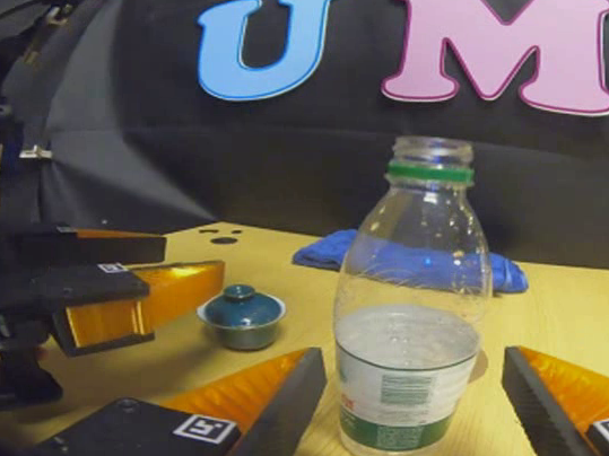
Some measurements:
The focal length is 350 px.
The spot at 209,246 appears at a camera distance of 66.0 cm.
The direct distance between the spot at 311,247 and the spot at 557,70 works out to 51.2 cm.
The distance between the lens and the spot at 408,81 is 48.4 cm.
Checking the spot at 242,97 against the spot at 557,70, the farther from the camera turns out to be the spot at 242,97.
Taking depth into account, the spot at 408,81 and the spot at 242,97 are 32.7 cm apart.
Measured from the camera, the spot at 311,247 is 55.6 cm away.
